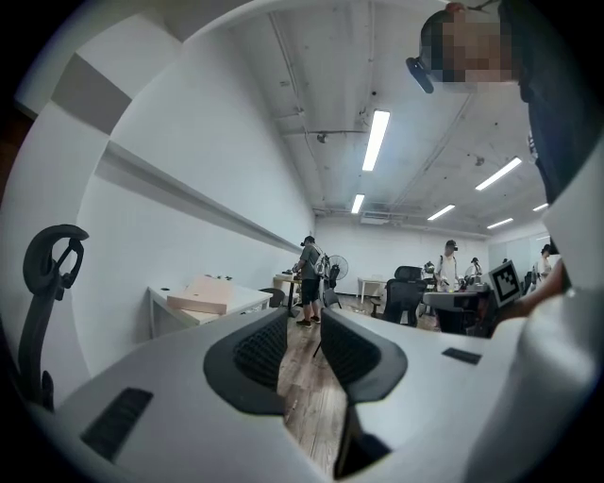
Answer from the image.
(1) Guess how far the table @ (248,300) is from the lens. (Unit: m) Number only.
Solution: 0.9
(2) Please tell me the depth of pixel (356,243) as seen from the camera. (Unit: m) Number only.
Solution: 5.2
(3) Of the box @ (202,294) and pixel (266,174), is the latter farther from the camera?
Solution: Yep
